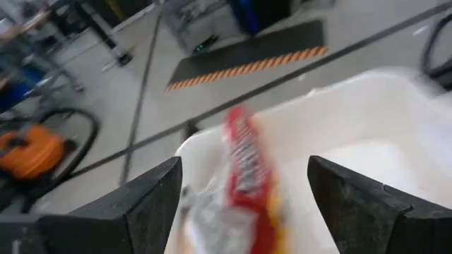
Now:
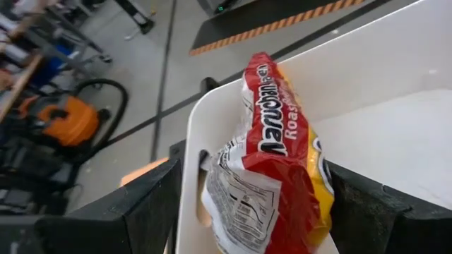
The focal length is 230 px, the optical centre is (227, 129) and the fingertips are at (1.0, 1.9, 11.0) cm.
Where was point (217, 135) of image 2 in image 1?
[198, 175]
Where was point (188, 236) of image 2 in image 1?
out of view
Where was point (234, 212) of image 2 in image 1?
[215, 242]
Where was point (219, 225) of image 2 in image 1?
[202, 252]
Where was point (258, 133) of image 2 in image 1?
[236, 180]
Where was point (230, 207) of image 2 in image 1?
[211, 239]
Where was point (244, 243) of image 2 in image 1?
out of view
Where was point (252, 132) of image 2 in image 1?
[231, 179]
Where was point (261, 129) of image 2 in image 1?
[238, 177]
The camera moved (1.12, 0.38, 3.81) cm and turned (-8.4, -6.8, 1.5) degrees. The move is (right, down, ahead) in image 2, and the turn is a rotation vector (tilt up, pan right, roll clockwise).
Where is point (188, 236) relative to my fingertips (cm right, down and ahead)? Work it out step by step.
In image 1: out of view, so can't triangulate
Depth by eye ≈ 13.6 cm
Right of the camera = (x − centre x) × depth ÷ focal length = (188 − 227) × 13.6 ÷ 230 = -2.3 cm
Down from the camera = (y − centre y) × depth ÷ focal length = (236 − 129) × 13.6 ÷ 230 = 6.3 cm
Offset = (right, down, depth) − fingertips = (-2.3, 6.3, 13.6) − (1.0, 1.9, 11.0) = (-3.3, 4.4, 2.6) cm
Between the fingers? no
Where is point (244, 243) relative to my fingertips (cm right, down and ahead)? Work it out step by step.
In image 1: out of view, so can't triangulate
Depth by eye ≈ 9.6 cm
Right of the camera = (x − centre x) × depth ÷ focal length = (244 − 227) × 9.6 ÷ 230 = 0.7 cm
Down from the camera = (y − centre y) × depth ÷ focal length = (243 − 129) × 9.6 ÷ 230 = 4.8 cm
Offset = (right, down, depth) − fingertips = (0.7, 4.8, 9.6) − (1.0, 1.9, 11.0) = (-0.3, 2.9, -1.4) cm
Between the fingers? no
